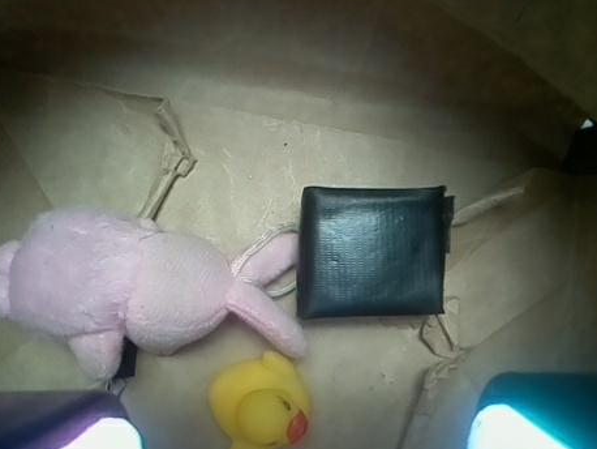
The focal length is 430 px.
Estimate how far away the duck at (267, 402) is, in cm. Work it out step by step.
Real span ≈ 3.2 cm
Endpoints: (218, 423), (304, 387)
Apparent span = √((304 − 218)² + (423 − 387)²) = 93 px
Depth = focal length × real span ÷ apparent span = 430 × 3.2 ÷ 93 = 14.8 cm
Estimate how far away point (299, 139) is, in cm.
16.6
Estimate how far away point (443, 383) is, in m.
0.158
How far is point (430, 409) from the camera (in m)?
0.157
